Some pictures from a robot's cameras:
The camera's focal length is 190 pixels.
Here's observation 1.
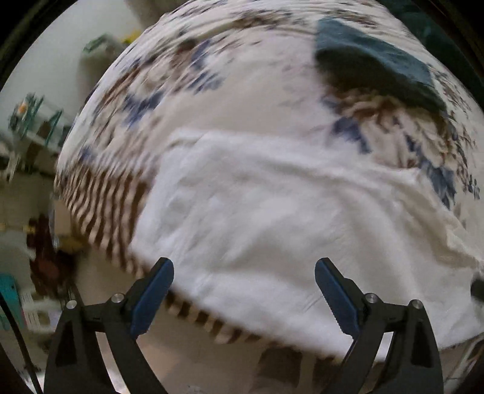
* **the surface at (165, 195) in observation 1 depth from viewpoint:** 23.9 cm
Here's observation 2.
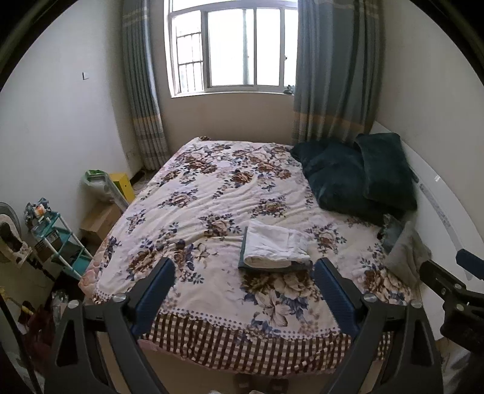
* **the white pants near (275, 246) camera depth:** 79.8 cm
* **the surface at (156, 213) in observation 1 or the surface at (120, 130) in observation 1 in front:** the surface at (156, 213) in observation 1
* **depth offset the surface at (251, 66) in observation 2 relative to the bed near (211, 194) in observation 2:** 39.1 cm
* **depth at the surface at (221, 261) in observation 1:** 20.7 cm
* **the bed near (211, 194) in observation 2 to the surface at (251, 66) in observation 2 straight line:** 149.4 cm
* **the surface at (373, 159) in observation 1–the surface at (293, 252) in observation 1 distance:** 17.3 cm
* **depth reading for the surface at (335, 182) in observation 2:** 104.1 cm
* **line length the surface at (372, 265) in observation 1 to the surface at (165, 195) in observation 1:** 27.6 cm
